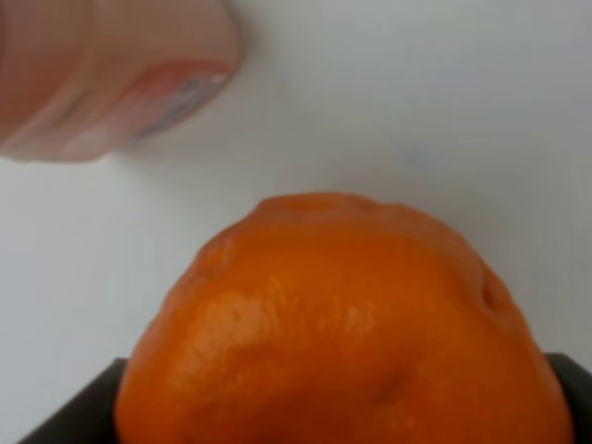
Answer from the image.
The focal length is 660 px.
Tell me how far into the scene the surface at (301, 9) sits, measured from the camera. The z-distance from the camera to the surface at (301, 9) is 17 cm.
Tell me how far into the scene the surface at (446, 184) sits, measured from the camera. The z-distance from the camera to the surface at (446, 184) is 18 cm.
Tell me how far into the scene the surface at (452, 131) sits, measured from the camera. The z-distance from the camera to the surface at (452, 131) is 17 cm.
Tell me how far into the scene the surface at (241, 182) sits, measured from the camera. The z-distance from the camera to the surface at (241, 182) is 18 cm.
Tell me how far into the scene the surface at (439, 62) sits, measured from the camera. The z-distance from the camera to the surface at (439, 62) is 17 cm.
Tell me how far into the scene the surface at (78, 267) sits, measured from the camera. The z-distance from the camera to the surface at (78, 267) is 19 cm.
